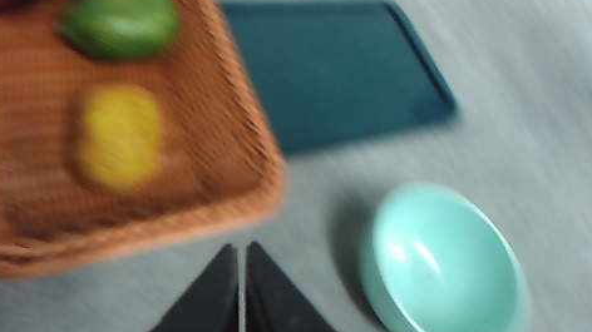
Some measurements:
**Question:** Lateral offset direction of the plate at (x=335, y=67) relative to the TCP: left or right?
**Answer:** right

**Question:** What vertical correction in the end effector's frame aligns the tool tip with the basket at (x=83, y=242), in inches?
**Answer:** down 3.5

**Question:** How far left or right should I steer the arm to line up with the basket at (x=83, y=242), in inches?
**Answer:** left 3.3

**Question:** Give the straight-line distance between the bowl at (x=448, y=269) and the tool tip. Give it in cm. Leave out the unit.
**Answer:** 37.3

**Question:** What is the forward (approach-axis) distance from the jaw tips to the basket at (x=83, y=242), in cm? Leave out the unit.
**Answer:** 15.0

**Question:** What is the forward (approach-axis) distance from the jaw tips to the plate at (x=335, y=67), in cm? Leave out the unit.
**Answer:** 40.9

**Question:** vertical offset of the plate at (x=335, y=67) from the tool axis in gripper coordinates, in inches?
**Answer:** down 2.6

